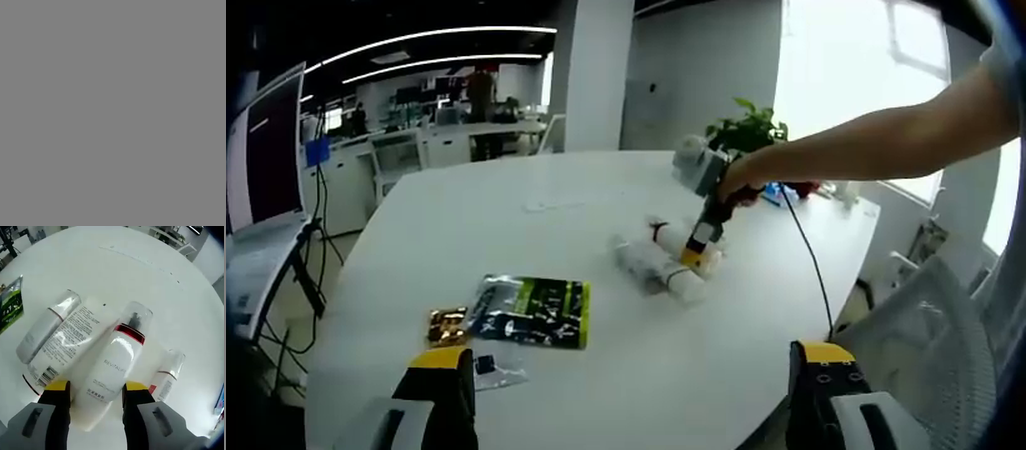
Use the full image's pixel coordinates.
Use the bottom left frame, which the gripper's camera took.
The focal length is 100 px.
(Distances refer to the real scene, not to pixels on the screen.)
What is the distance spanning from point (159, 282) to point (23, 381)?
34.4cm

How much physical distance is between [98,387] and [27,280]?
28.2cm

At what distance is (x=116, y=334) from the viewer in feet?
0.349

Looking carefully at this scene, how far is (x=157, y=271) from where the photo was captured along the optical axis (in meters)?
0.210

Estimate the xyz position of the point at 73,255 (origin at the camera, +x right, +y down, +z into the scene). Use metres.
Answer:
(-0.095, -0.232, 0.187)

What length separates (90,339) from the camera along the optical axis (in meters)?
0.125

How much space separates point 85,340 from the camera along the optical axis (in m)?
0.121

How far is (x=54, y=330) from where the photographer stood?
11.2 centimetres

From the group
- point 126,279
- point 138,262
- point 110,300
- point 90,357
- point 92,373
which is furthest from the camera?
point 138,262

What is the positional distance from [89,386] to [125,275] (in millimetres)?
210

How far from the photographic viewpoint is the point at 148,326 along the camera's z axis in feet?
0.504

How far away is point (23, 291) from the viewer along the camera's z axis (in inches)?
5.48

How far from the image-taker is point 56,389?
0.074 m

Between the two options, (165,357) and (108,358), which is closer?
(108,358)

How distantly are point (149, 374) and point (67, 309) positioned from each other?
15.2 centimetres

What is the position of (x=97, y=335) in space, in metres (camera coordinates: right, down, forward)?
(-0.019, -0.003, 0.130)

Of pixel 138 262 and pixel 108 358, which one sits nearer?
pixel 108 358
